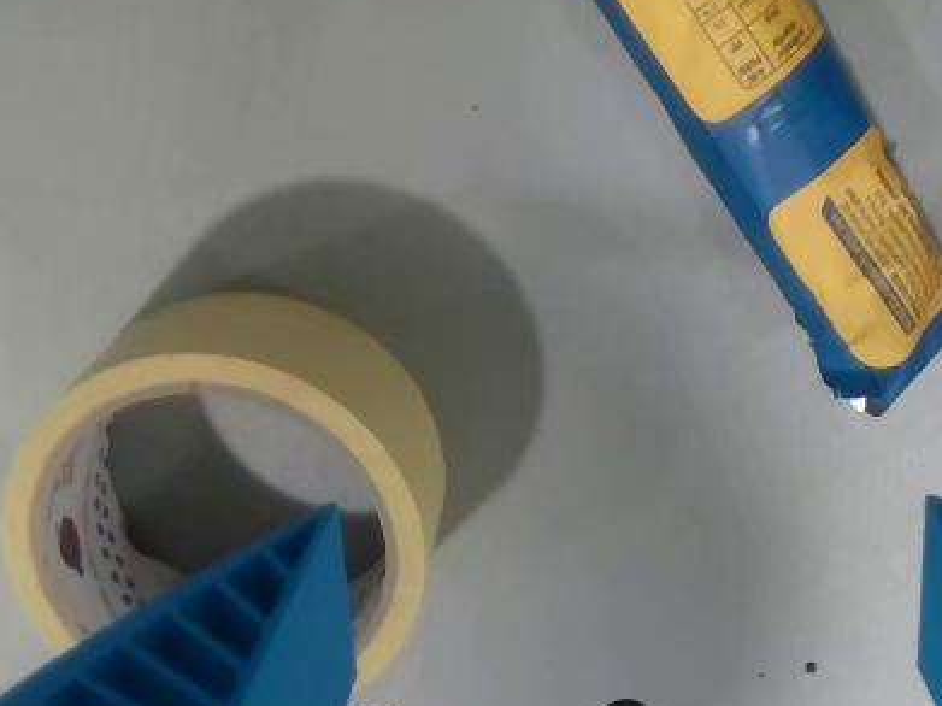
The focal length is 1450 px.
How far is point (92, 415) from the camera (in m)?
0.32
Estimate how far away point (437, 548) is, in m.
0.39
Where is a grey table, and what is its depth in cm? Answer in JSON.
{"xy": [661, 531], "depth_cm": 38.8}
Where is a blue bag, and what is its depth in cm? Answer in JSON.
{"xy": [793, 145], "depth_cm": 31.8}
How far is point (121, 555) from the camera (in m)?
0.37
